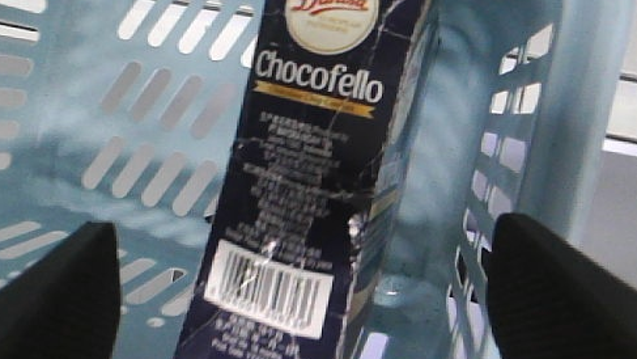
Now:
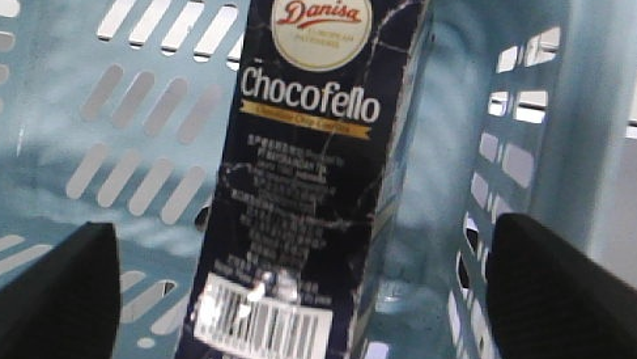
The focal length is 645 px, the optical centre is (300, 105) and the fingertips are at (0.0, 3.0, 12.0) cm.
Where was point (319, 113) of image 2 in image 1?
[326, 93]
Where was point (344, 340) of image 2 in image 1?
[343, 304]
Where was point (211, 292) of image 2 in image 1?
[221, 257]
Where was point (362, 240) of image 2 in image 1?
[363, 211]
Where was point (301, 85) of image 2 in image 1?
[311, 67]
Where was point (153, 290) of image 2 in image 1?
[163, 276]
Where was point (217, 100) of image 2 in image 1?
[230, 97]
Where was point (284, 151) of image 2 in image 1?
[293, 127]
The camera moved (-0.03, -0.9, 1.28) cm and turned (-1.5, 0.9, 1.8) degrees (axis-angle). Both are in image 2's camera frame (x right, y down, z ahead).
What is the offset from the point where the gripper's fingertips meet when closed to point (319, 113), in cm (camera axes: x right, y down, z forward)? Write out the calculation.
Match in image 1: (326, 93)
Lens distortion: small
With the camera's turn undone = (326, 93) rotated by (1.5, -0.9, -1.8) degrees = (315, 75)
Parallax in y = 75 − 113 = -38 px
Pixels from centre = 75 − 105 = -30 px
Depth = (focal length × move down − pixels from centre × move ahead) / parallax = (645 × (-0.9) − (-30) × 1.28) / (-38) = (-580.5 − (-38.4)) / (-38) = -542.1 / (-38) = 14.3 cm
Right of the camera = (x − centre x) × depth / focal length = (319 − 300) × 14.3 / 645 = 0.4 cm
Down from the camera = (y − centre y) × depth / focal length = (113 − 105) × 14.3 / 645 = 0.2 cm
From the fingertips = (right, down, depth) − fingertips = (0.4, 0.2, 14.3) − (0.0, 3.0, 12.0) = (0.4, -2.8, 2.3) cm
Would closing now pinch that exact spot? no
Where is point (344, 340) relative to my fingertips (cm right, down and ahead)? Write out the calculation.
Match in image 1: (343, 304)
Lens distortion: small
With the camera's turn undone = (343, 304) rotated by (1.5, -0.9, -1.8) degrees = (338, 284)
Parallax in y = 284 − 340 = -56 px
Pixels from centre = 284 − 105 = 179 px
Depth = (focal length × move down − pixels from centre × move ahead) / parallax = (645 × (-0.9) − 179 × 1.28) / (-56) = (-580.5 − 229.12) / (-56) = -809.62 / (-56) = 14.5 cm
Right of the camera = (x − centre x) × depth / focal length = (344 − 300) × 14.5 / 645 = 1.0 cm
Down from the camera = (y − centre y) × depth / focal length = (340 − 105) × 14.5 / 645 = 5.3 cm
From the fingertips = (right, down, depth) − fingertips = (1.0, 5.3, 14.5) − (0.0, 3.0, 12.0) = (1.0, 2.3, 2.5) cm
Would closing now pinch that exact spot? no
